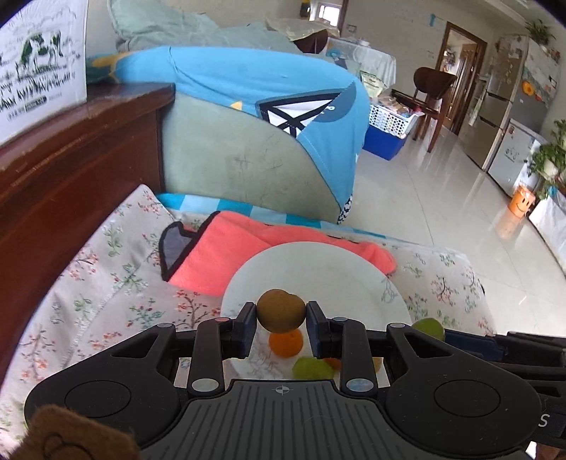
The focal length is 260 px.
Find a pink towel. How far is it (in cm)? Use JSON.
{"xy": [226, 254], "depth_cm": 28.9}
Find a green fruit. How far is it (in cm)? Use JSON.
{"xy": [312, 368], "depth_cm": 20.2}
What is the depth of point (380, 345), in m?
0.094
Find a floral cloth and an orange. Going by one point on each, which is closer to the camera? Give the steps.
Floral cloth: at (117, 283), depth ≈ 25.5 cm
Orange: at (286, 342), depth ≈ 21.8 cm
Compare the depths: 21.8 < 25.5
Closer: orange
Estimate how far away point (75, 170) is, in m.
0.209
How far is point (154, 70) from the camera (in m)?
0.311
